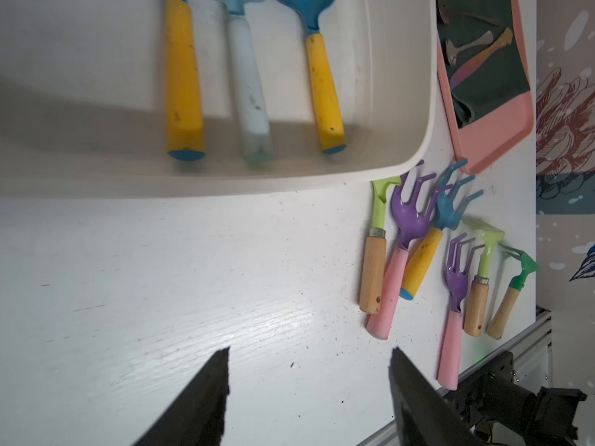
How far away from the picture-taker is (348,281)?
285mm

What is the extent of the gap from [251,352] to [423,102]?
26.7 cm

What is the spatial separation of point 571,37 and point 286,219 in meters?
0.747

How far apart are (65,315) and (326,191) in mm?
224

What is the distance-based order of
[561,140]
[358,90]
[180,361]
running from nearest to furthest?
[180,361]
[358,90]
[561,140]

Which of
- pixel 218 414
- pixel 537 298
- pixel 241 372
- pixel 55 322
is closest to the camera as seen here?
pixel 218 414

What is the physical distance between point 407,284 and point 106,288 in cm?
29.6

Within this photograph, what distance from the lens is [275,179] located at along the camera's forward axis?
0.491ft

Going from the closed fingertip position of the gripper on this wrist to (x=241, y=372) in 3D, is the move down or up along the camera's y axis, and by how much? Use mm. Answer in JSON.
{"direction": "down", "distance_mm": 78}

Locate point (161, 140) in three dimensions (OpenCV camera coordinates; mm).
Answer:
(-101, -58, 191)

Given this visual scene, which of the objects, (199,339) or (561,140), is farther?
(561,140)

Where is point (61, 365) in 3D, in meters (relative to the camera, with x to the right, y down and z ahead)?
(-0.155, 0.088, 0.174)

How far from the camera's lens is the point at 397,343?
328 mm

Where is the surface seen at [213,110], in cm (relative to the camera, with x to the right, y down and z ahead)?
(-6.8, -8.7, 20.7)

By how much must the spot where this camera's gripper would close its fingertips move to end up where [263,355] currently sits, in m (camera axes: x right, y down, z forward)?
(-0.036, 0.067, 0.143)

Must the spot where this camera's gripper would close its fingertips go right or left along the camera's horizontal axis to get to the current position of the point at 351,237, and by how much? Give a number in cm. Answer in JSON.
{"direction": "right", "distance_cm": 5.8}

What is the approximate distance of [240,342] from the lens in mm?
229

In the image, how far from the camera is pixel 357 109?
278 millimetres

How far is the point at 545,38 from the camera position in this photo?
1.757ft

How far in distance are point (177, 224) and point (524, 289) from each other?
0.662 meters

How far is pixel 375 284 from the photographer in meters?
0.274

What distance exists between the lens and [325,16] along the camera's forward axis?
0.256 m

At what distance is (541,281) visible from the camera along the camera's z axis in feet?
1.926

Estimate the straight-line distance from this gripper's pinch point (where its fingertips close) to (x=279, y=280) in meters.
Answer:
0.149

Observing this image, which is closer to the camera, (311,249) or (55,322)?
(55,322)

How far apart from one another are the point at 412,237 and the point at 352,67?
0.676 ft

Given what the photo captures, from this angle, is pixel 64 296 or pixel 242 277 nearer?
pixel 64 296
